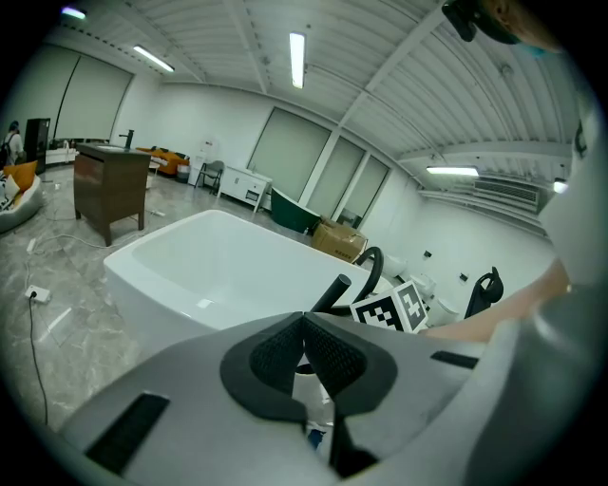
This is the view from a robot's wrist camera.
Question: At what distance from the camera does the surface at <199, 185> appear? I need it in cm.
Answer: approx. 308.3 cm

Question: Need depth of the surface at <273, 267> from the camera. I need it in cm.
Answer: approx. 98.0 cm

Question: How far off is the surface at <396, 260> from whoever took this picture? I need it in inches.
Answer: approx. 134.0 in

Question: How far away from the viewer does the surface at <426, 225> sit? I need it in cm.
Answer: approx. 333.6 cm

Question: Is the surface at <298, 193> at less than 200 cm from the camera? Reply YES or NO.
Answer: NO

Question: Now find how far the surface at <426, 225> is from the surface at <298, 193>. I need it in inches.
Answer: approx. 145.7 in

